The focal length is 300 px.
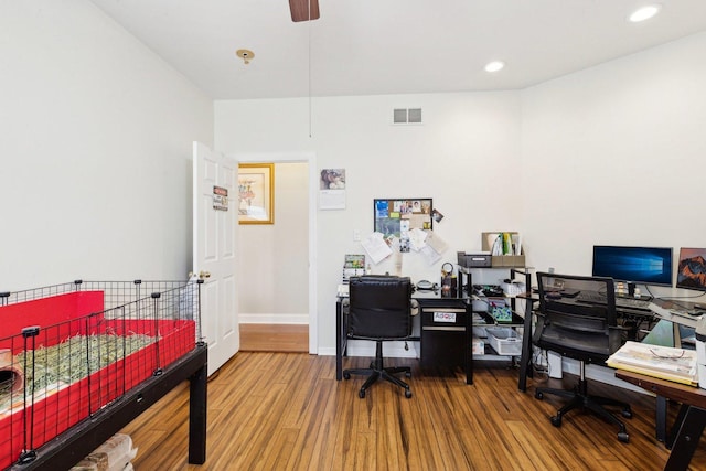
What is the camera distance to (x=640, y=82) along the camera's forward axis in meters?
2.52

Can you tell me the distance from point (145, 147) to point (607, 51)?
12.6ft

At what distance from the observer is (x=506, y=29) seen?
2191mm

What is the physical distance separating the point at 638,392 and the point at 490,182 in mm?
2183

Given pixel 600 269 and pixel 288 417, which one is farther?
pixel 600 269

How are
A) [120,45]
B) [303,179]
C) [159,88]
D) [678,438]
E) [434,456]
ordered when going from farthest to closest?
[303,179] → [159,88] → [120,45] → [434,456] → [678,438]

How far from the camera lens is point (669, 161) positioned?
7.90ft

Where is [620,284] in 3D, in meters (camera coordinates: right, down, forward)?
(2.19, 0.40, 2.46)

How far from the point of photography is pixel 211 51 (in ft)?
8.02

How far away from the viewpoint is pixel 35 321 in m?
1.45

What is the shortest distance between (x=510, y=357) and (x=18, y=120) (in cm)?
402

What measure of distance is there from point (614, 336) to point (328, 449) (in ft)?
6.70

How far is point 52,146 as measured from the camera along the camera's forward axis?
170 cm

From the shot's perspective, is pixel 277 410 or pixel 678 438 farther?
pixel 277 410

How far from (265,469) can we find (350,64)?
301cm

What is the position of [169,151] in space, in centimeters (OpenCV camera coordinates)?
(-162, -74, 266)

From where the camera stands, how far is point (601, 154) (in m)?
2.73

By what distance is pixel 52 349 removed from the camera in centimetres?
132

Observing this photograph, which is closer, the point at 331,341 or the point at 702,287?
the point at 702,287

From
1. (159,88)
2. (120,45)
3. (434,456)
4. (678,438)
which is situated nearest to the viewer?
(678,438)

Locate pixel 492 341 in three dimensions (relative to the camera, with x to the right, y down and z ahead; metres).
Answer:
(1.39, 1.05, 2.98)

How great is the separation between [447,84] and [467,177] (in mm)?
952

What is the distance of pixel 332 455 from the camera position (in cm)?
180
